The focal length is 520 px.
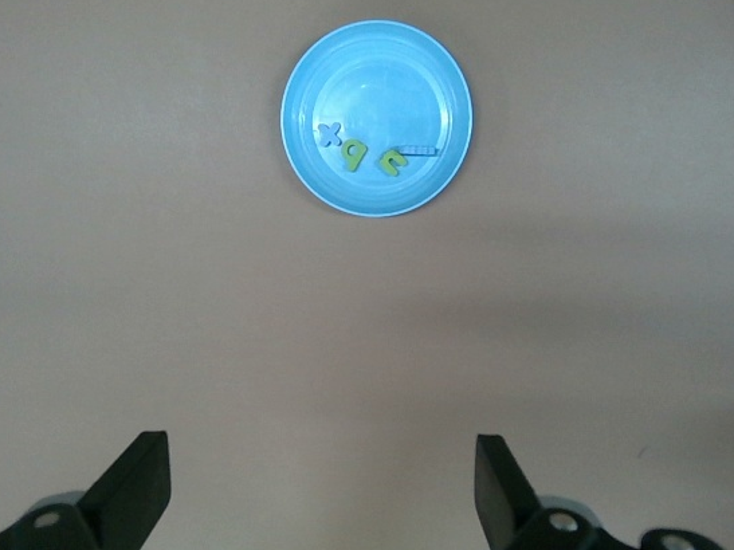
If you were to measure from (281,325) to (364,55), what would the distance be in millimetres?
313

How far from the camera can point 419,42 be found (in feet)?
1.73

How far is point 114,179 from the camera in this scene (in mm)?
577

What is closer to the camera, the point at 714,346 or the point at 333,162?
the point at 333,162

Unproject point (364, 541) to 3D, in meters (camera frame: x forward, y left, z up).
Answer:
(0.668, 0.004, -0.341)

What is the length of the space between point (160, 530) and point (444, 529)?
367mm

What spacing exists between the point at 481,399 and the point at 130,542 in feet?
1.78

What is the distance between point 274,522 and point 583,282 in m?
0.48

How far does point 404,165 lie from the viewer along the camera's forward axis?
564 mm

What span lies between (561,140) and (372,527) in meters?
0.52

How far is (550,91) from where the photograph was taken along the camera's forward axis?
1.825 feet

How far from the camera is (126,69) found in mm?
553

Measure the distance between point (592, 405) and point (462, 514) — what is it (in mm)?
211

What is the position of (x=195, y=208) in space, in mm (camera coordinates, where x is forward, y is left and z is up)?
(584, 195, 75)

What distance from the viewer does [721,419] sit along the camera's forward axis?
632mm

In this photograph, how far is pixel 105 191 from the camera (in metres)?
0.58

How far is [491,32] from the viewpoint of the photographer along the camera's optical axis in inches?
21.44

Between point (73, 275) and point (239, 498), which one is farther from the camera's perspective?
point (239, 498)

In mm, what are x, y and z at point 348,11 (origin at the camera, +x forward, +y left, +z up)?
(541, 20, 278)

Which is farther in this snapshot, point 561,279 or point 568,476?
point 568,476

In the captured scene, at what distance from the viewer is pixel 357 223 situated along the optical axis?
0.59 m
